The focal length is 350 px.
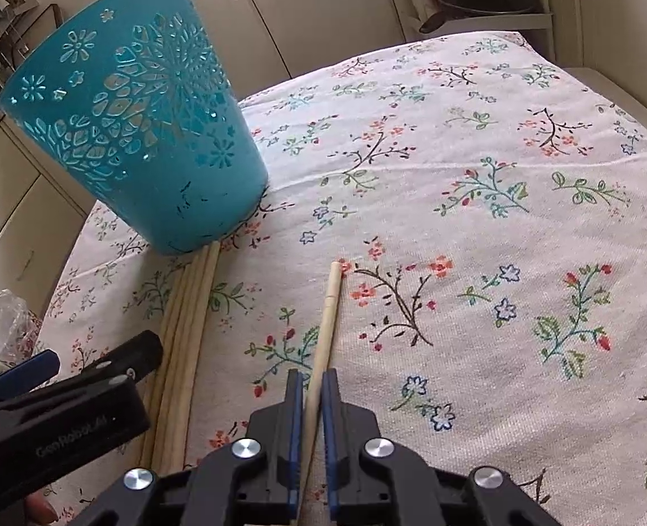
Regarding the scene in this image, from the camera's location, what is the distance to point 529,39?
2.168 feet

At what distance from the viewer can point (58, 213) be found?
1.178 meters

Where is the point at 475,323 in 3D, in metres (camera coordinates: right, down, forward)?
(0.057, 0.021, 0.120)

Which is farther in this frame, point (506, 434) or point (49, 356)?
point (49, 356)

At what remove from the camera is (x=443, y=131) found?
0.660 feet

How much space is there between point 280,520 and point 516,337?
0.099m

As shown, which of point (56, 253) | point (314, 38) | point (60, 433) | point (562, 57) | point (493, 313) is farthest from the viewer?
point (56, 253)

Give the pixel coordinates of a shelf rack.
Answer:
[477, 3]

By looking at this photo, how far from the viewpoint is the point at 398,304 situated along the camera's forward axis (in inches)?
5.44

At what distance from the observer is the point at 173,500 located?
0.191ft

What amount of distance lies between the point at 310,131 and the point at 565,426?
0.810 feet

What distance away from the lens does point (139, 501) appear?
5.1 centimetres

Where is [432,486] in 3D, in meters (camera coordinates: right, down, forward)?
(0.023, 0.046, 0.059)

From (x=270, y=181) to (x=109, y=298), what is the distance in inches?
5.65

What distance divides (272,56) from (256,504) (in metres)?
1.090

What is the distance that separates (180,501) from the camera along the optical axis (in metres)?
0.058

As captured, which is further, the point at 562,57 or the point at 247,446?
the point at 562,57

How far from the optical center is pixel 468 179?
0.169m

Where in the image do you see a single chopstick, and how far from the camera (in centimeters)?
(328, 314), 14.4 centimeters
